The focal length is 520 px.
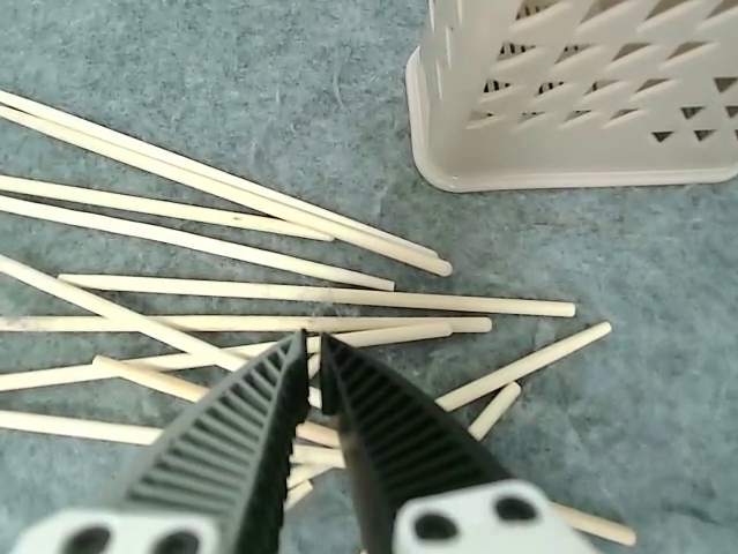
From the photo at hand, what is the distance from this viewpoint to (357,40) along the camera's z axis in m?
0.235

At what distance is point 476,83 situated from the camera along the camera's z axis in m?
0.154

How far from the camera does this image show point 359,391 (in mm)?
109

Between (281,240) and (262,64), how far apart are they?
84mm

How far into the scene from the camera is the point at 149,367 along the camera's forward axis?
18.8cm

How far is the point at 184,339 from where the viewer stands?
0.189 meters

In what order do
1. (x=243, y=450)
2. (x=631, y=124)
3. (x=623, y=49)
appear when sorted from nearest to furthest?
(x=243, y=450)
(x=623, y=49)
(x=631, y=124)

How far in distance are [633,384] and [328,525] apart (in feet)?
0.404

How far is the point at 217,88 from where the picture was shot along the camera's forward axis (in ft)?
0.743

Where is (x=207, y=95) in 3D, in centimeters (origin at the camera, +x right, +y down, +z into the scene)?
(-6.9, -7.8, 22.5)

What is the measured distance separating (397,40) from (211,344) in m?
0.155

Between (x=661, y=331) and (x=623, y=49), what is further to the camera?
(x=661, y=331)

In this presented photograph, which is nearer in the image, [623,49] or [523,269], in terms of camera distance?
[623,49]

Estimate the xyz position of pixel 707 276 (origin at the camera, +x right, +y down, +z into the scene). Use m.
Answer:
(0.135, 0.000, 0.210)

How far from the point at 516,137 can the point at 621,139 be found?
0.130 ft

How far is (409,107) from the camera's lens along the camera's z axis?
22.4cm

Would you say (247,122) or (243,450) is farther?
(247,122)

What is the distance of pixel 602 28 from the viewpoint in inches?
5.17

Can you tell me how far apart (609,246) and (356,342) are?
0.109 meters

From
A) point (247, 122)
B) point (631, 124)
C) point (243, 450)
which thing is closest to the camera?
point (243, 450)

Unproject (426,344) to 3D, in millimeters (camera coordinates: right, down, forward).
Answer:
(22, 26, 197)

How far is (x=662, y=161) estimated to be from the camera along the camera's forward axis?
0.681 feet
